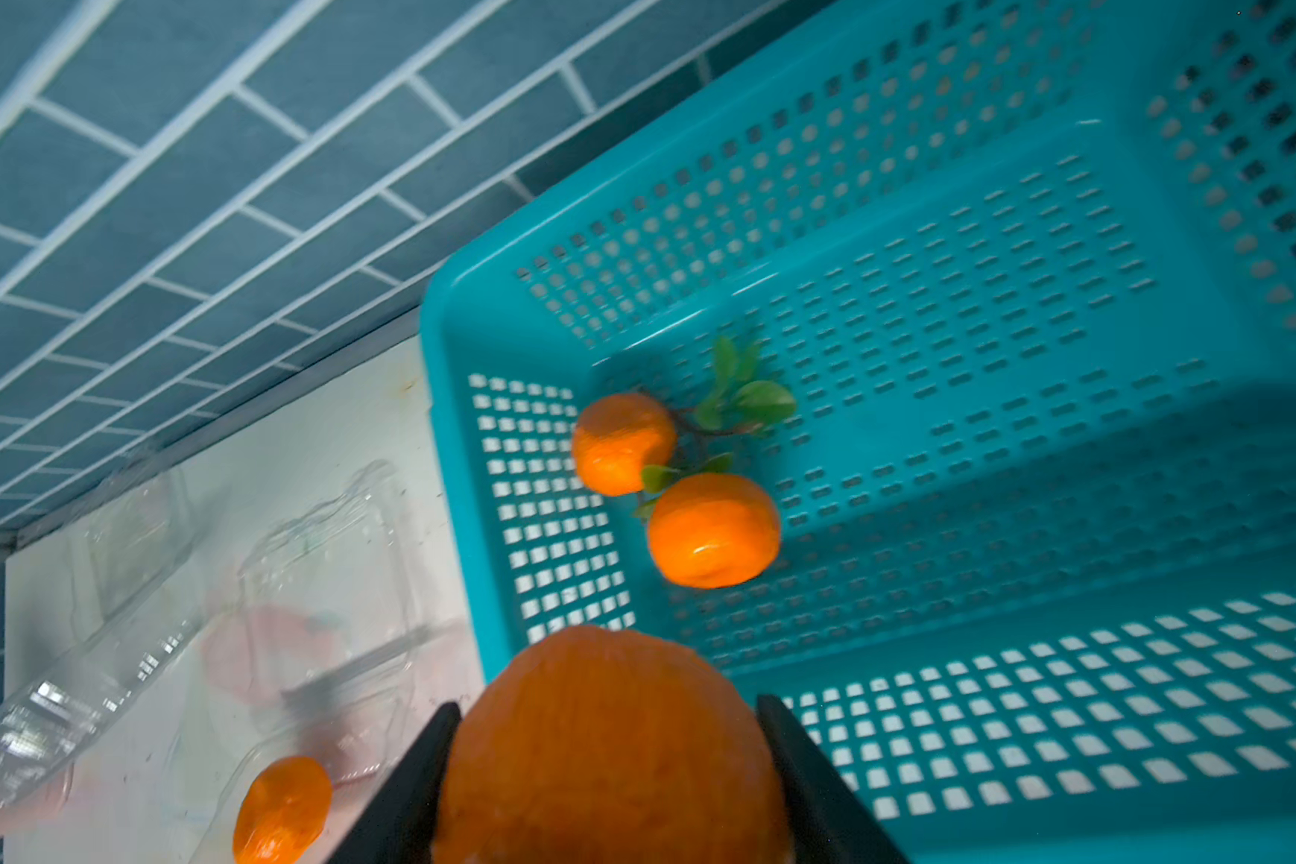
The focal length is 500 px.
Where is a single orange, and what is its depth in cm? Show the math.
Location: (612, 744)
Endpoints: (453, 745), (768, 745)
Size in the image = 768 - 453 = 315 px
Actual size ~ 4.5 cm
Depth = focal length * actual size / size in the image = 500 * 4.5 / 315 = 7.1 cm
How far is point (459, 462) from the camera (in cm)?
23.4
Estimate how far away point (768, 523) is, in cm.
23.2
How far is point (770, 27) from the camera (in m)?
0.26
